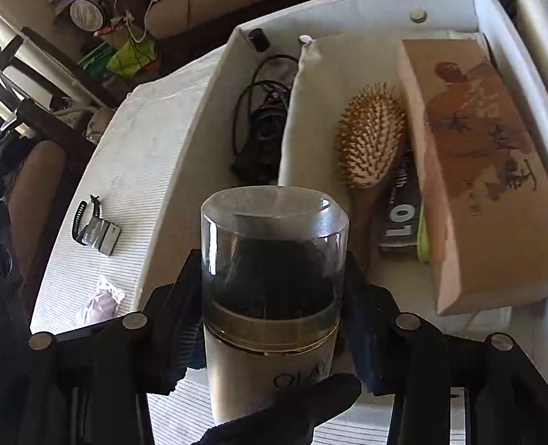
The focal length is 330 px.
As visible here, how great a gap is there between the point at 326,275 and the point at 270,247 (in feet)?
0.062

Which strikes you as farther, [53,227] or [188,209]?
[53,227]

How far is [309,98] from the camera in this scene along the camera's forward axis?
0.961 ft

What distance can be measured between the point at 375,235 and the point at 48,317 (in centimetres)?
61.4

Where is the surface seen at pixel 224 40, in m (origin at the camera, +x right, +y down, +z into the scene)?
(-0.181, -0.654, 1.054)

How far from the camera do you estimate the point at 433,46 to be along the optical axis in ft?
0.752

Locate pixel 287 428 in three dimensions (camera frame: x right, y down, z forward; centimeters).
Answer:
(0.4, 6.1, 8.3)

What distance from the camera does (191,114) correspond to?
1.761ft

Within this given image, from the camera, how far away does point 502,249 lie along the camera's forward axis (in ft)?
0.470

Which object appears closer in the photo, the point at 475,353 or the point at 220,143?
the point at 475,353

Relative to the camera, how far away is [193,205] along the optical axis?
311 mm

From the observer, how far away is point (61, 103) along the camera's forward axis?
1.342 meters

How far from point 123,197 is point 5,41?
62.76 inches

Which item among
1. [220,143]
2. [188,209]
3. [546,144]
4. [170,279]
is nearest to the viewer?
[546,144]

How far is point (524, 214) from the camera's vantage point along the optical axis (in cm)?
14.7

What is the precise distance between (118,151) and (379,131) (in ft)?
1.826

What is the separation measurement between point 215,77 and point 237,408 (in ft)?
1.105

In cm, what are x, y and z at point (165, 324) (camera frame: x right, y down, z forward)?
(-2.8, 2.7, 8.1)

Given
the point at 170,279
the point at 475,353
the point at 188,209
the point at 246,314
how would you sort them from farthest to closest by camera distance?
the point at 188,209
the point at 170,279
the point at 246,314
the point at 475,353

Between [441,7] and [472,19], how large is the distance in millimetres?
42

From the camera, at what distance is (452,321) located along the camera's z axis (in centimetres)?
19.5

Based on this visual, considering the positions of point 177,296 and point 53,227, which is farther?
point 53,227

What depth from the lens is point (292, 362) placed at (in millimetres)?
93
